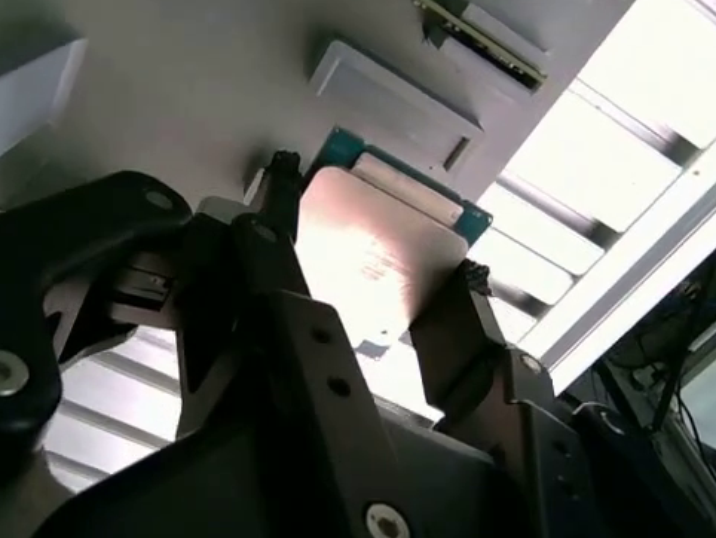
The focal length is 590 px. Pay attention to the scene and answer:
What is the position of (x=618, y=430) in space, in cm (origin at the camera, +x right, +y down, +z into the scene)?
(4.8, 3.0, 11.0)

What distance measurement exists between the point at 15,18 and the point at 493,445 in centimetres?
18.8

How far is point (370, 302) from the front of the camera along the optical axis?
150 mm

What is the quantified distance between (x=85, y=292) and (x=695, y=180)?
0.714 ft

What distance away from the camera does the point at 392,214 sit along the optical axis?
13.8cm

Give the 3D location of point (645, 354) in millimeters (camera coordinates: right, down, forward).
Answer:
(591, 177, 1240)

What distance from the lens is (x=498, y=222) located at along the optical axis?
9.09 inches

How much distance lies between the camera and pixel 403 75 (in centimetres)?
18.9

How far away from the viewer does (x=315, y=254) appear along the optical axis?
142 mm

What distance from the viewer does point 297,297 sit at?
9.1 cm

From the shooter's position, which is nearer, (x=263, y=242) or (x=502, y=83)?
(x=263, y=242)

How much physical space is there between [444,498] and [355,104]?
0.446 ft

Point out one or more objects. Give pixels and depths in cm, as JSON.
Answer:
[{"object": "cpu", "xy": [379, 262], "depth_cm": 14.4}]

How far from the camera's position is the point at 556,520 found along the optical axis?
7.7 cm

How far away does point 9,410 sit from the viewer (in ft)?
0.191

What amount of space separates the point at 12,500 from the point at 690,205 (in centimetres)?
24.0

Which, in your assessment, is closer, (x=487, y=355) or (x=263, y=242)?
(x=263, y=242)

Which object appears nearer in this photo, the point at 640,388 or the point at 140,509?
the point at 140,509
